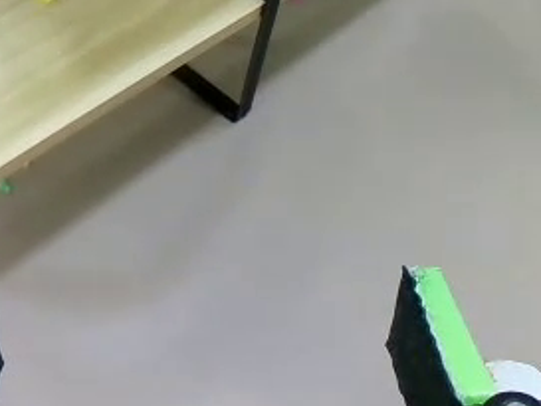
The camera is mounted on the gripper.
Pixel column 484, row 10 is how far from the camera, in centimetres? 93.4 cm.
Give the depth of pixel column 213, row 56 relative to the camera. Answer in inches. 30.5 in.
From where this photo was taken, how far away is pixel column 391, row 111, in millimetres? 782 mm.
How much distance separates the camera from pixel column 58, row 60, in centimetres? 51.3 cm.
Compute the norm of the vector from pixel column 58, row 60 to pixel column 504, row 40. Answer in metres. 0.621 m.
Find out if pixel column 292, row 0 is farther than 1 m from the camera No.
